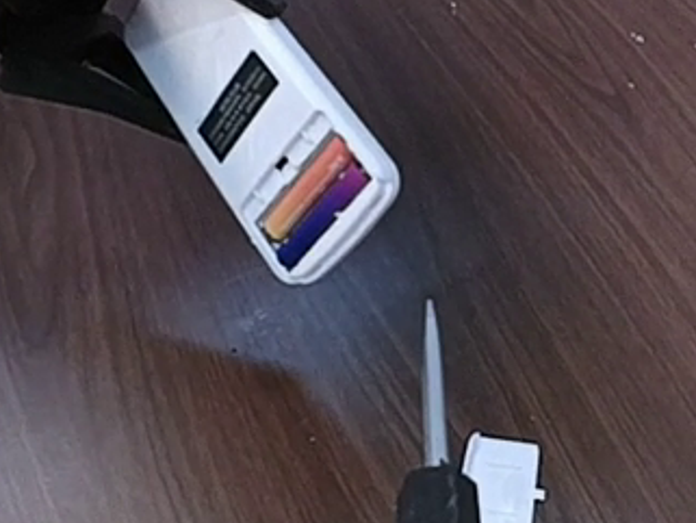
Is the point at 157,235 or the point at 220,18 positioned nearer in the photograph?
the point at 220,18

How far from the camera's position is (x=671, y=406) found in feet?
1.139

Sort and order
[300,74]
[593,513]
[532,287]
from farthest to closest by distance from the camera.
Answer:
[532,287]
[593,513]
[300,74]

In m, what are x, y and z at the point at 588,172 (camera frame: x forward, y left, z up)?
(0.431, -0.147, 0.054)

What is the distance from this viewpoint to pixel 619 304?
381 millimetres

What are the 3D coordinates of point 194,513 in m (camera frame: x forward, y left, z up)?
(0.326, 0.073, -0.117)

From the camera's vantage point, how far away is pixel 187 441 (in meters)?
0.345

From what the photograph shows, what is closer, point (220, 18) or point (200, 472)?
point (220, 18)

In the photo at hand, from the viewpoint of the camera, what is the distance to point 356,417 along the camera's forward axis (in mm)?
351

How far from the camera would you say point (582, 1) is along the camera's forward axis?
526mm

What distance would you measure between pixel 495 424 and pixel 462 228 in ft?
0.382

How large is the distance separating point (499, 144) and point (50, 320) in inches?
11.17

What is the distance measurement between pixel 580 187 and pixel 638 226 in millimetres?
43

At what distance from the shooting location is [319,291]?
388 millimetres

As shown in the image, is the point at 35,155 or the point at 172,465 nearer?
the point at 172,465

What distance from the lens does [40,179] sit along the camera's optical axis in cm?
43.6

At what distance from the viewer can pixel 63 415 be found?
0.352m

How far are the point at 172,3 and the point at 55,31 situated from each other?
0.051 meters

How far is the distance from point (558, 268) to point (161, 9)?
25.0 cm

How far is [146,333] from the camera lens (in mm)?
378

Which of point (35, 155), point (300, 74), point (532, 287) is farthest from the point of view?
point (35, 155)

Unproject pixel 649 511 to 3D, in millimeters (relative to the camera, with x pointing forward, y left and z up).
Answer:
(318, -142, -121)

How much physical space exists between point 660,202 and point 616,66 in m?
0.123
